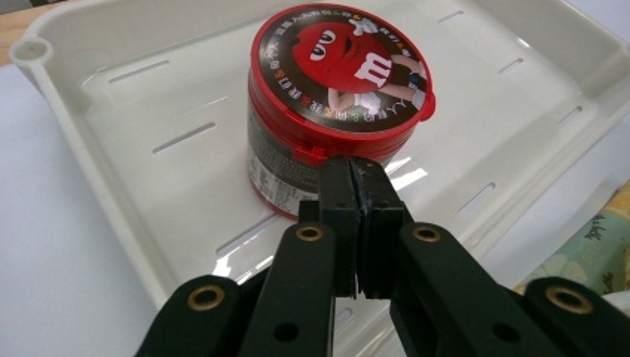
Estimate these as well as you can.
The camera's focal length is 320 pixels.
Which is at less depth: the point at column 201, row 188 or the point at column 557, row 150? That's the point at column 201, row 188.
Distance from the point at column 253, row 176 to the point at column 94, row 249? Close to 0.079 meters.
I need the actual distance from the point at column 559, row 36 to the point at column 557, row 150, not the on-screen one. Roughly 0.095 meters in a straight line.
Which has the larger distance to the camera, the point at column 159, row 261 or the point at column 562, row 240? The farther one is the point at column 562, row 240.
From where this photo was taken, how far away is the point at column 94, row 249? Estimated at 0.146 meters.
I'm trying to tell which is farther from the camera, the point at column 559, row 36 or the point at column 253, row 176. The point at column 559, row 36 lies farther out.
